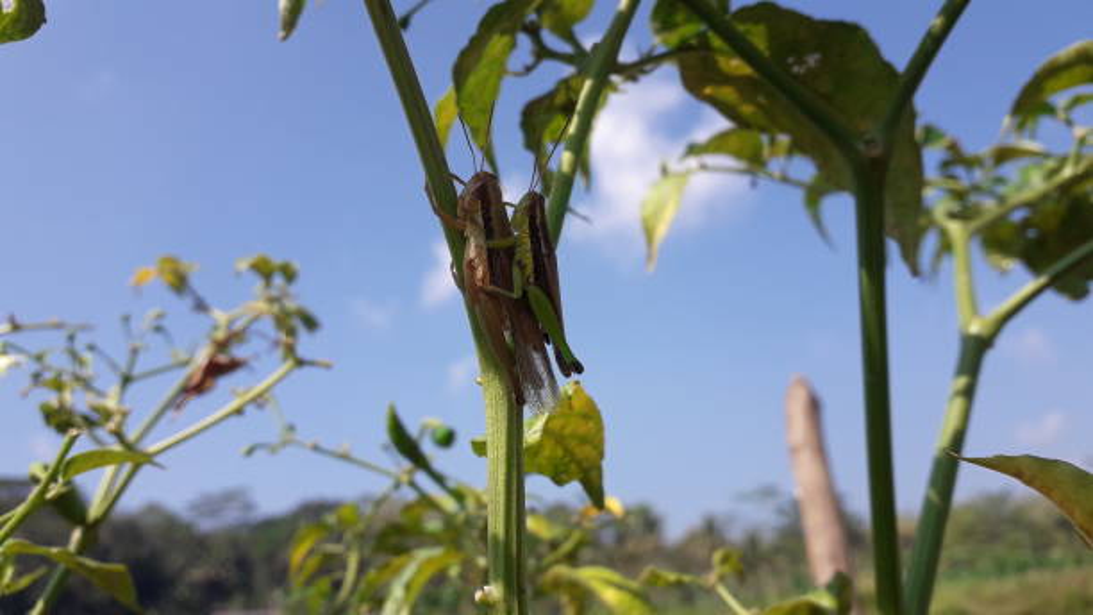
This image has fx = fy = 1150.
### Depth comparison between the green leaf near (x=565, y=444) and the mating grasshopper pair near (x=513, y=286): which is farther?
Out of the green leaf near (x=565, y=444) and the mating grasshopper pair near (x=513, y=286), the one further from the camera is the green leaf.

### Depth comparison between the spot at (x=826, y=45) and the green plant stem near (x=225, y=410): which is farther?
Out of the spot at (x=826, y=45) and the green plant stem near (x=225, y=410), the one further from the camera is the green plant stem near (x=225, y=410).

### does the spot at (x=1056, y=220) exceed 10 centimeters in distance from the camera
Yes.

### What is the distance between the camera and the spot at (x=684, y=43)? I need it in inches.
From the viewpoint of this photo, the spot at (x=684, y=43) is 9.6 inches away.

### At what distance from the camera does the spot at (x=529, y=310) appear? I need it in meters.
The spot at (x=529, y=310) is at a depth of 0.168 meters.

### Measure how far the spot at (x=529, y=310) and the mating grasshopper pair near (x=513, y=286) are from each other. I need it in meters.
distance from the spot at (x=529, y=310) to the mating grasshopper pair near (x=513, y=286) is roughly 0.004 meters

